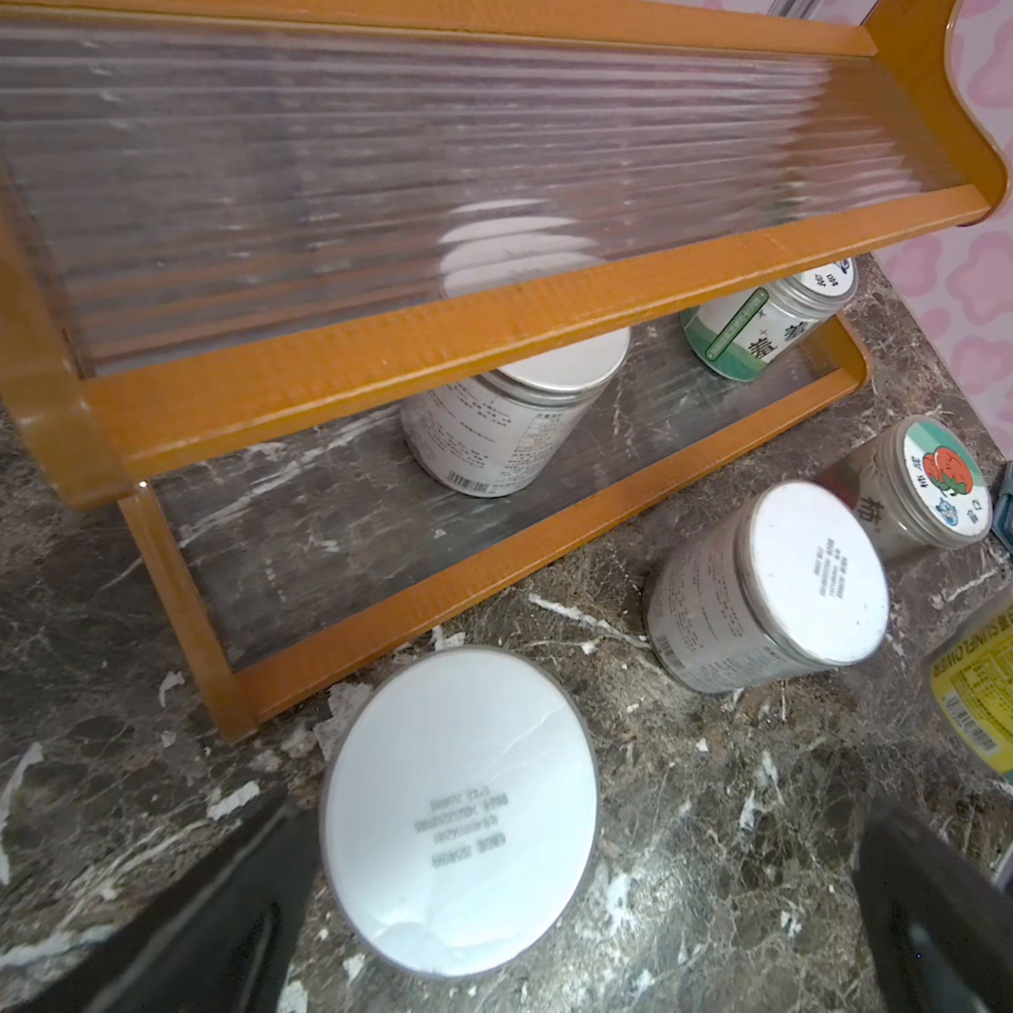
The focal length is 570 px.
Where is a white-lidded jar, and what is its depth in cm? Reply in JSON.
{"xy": [766, 606], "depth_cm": 25.0}
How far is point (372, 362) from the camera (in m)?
0.14
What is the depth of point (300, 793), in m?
0.24
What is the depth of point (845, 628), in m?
0.26
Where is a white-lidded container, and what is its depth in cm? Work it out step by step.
Position in the image: (462, 793)
Endpoints: (342, 744), (580, 881)
Size in the image = √((580 - 342)² + (881 - 744)²) = 275 px
Physical size ≈ 8.2 cm
Depth = focal length × physical size / size in the image = 570 × 8.2 / 275 = 17.0 cm
